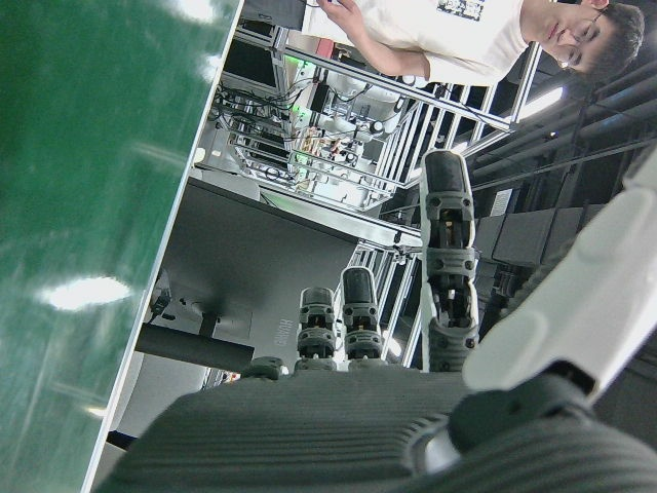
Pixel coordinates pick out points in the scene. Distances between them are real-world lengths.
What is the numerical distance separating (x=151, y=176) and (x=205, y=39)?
7.3cm

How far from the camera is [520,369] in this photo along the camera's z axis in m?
0.08

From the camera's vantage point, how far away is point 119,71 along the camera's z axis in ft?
0.51

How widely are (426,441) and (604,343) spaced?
0.114 feet

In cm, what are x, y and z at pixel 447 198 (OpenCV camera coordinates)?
(4.6, -2.0, 18.6)

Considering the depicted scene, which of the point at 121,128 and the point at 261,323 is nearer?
the point at 121,128

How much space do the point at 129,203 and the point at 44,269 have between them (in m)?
0.06

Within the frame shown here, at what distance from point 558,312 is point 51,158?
13.3 centimetres

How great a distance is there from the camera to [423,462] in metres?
0.08

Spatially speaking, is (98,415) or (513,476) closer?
(513,476)

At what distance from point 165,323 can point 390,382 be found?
2.567ft

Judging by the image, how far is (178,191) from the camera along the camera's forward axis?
264mm

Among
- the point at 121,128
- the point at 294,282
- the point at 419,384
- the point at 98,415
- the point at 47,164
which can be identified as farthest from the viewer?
the point at 294,282

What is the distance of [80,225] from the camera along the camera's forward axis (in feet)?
0.53

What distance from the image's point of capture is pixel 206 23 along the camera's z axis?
223 mm

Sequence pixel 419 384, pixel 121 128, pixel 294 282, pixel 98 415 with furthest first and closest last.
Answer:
pixel 294 282
pixel 98 415
pixel 121 128
pixel 419 384

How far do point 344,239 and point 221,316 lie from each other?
297mm

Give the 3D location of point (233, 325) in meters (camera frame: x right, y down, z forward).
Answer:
(-0.149, 0.116, 0.737)

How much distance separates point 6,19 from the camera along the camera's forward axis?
9.9 centimetres

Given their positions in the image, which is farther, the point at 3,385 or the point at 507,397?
the point at 3,385

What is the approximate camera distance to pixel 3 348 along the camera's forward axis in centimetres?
14.0

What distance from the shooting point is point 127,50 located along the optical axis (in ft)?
0.51

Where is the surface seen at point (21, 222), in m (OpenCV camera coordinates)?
(-0.083, -0.007, 0.128)
